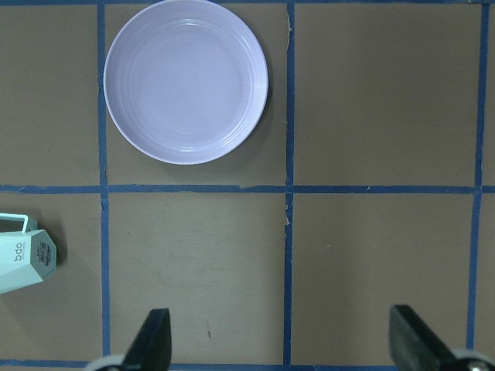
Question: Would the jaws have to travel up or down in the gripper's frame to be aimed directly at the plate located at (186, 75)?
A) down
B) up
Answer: B

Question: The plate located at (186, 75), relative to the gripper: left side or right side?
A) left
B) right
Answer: A

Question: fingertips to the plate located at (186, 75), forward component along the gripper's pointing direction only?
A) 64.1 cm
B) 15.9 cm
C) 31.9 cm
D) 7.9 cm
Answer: C

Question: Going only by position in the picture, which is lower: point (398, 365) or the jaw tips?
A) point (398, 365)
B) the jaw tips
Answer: A

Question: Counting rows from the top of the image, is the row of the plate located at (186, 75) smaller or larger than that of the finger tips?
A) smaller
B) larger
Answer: A

